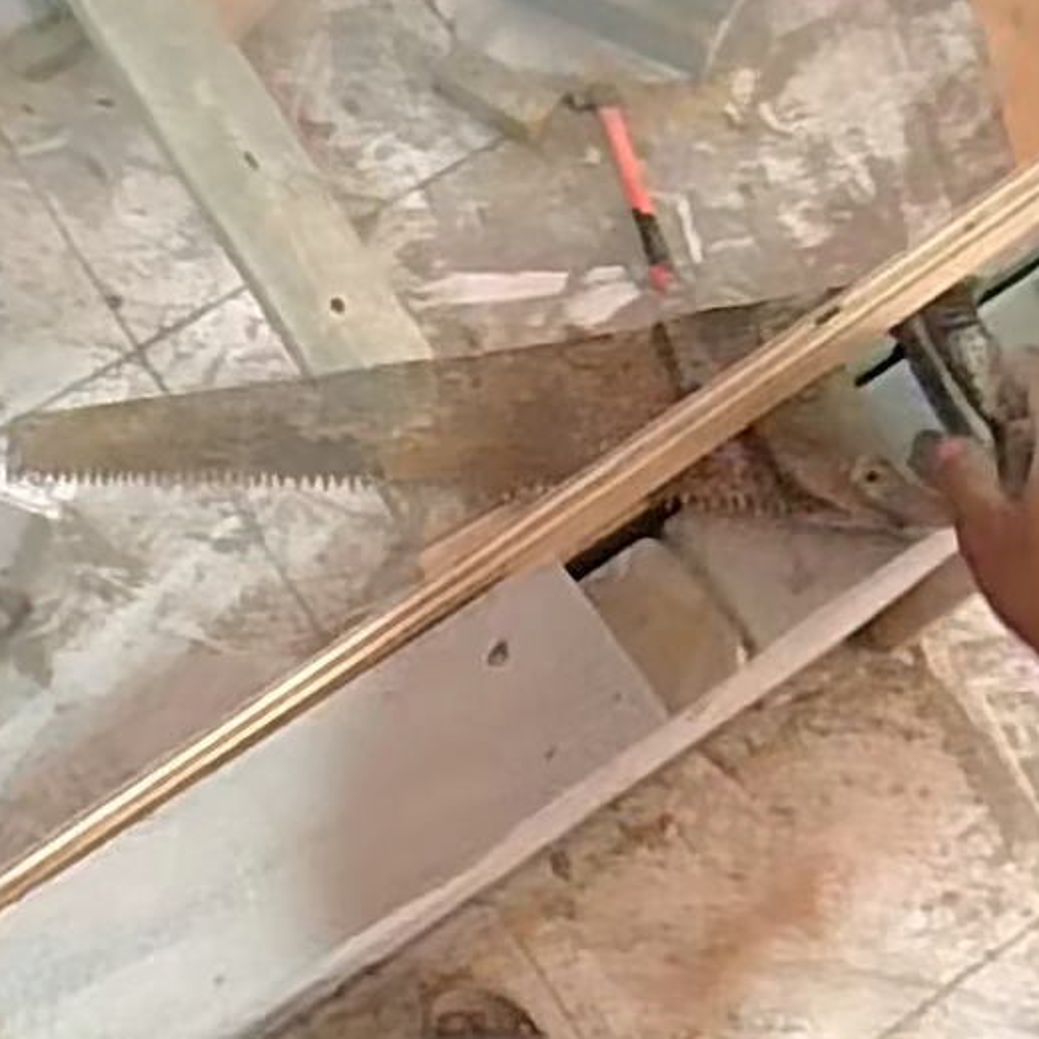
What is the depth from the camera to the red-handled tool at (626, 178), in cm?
152.1
